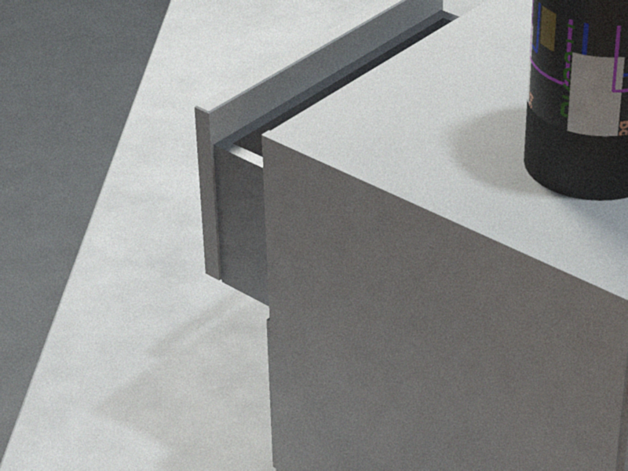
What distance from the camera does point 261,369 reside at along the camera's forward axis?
126.0 cm

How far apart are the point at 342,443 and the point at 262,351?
8.04 inches

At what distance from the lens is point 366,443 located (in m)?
1.068

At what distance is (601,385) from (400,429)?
6.49 inches

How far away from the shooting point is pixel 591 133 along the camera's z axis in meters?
0.920

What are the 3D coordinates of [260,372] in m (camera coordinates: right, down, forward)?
(-0.038, 0.096, 1.257)

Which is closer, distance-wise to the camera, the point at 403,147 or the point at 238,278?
the point at 403,147

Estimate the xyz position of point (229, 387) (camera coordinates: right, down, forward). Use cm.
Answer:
(-5.9, 10.5, 124.4)

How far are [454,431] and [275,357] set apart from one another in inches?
5.41

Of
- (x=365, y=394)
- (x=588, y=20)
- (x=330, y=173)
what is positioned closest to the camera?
(x=588, y=20)

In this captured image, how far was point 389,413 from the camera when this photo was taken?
1.039m

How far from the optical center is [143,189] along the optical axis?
1.452 metres

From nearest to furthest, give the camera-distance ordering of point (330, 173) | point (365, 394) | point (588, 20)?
point (588, 20), point (330, 173), point (365, 394)

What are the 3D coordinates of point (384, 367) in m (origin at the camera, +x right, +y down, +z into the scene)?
(0.040, 0.076, 1.023)

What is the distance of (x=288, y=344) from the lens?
1.076m

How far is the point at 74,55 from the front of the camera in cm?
337.6

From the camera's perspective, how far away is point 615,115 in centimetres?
91.3

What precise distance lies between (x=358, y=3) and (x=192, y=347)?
1.771 ft

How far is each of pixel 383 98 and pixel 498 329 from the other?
0.168 meters

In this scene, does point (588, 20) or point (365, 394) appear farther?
point (365, 394)

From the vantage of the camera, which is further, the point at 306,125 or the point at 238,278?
the point at 238,278

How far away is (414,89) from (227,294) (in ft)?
1.118

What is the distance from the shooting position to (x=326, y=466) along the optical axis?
43.56 inches
